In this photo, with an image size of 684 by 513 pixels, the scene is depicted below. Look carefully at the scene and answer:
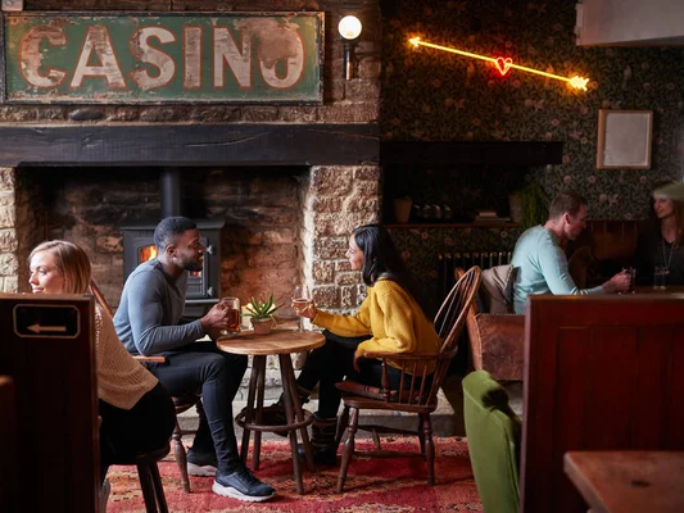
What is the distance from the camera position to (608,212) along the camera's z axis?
21.6 ft

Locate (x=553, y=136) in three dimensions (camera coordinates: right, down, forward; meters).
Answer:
(1.54, -0.87, 6.44)

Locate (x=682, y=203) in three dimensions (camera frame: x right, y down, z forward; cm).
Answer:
(221, -35, 576)

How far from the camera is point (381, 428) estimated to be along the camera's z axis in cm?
429

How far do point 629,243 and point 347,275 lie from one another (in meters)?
2.43

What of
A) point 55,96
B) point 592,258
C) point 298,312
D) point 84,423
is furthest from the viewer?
point 592,258

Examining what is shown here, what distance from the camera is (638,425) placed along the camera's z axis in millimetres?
2673

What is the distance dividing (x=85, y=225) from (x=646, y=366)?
13.7 ft

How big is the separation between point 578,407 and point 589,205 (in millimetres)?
4139

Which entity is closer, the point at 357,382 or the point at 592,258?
the point at 357,382

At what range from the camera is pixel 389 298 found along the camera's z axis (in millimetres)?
3928

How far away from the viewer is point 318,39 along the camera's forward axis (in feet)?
16.4

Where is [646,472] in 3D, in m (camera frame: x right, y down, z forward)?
(0.69, 0.49, 2.00)

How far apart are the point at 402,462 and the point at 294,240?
208 cm

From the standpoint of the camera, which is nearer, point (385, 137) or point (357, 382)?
point (357, 382)

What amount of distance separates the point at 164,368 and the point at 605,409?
6.58ft

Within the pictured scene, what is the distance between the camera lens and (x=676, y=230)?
5.81 meters

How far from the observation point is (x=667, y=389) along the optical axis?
8.76ft

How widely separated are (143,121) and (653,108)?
3.73 meters

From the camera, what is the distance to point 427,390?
4.06 m

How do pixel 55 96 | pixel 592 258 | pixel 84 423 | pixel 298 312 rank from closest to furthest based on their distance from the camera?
pixel 84 423 → pixel 298 312 → pixel 55 96 → pixel 592 258

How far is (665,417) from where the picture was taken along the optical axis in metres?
2.68

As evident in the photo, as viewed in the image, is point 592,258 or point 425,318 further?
point 592,258
